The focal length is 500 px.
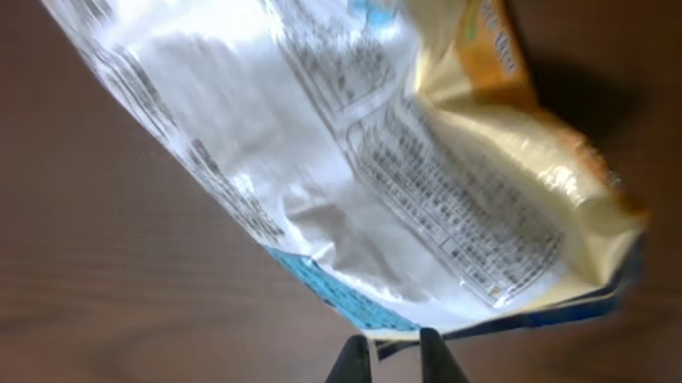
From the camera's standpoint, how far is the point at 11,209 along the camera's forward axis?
0.702 feet

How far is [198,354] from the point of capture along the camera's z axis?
0.852 ft

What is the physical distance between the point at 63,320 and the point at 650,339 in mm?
286

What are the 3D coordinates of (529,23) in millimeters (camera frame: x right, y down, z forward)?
(60, -54, 154)

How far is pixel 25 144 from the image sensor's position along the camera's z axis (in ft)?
0.64

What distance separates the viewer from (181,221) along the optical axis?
8.28 inches

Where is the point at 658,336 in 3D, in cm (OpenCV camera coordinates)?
(15.4, 7.0, 22.8)

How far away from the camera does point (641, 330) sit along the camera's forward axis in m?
0.23

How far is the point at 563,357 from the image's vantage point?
0.24 meters

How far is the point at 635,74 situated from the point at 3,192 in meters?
0.24

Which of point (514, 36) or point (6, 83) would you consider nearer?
point (514, 36)

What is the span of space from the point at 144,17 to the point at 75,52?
0.200 ft

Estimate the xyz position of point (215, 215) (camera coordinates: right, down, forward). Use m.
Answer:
(-0.050, 0.010, 0.207)

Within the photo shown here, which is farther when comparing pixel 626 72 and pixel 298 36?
pixel 626 72

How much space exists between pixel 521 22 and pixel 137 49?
113 millimetres

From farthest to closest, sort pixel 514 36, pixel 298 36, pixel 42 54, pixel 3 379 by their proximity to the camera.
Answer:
pixel 3 379, pixel 42 54, pixel 514 36, pixel 298 36

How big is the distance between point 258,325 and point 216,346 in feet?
0.09

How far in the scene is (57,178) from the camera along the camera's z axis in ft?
0.67

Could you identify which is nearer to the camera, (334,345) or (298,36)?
(298,36)

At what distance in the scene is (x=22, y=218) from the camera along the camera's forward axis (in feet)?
0.71

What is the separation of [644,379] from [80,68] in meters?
0.29

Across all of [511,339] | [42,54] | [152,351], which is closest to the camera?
[42,54]

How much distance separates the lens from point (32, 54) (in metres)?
0.17
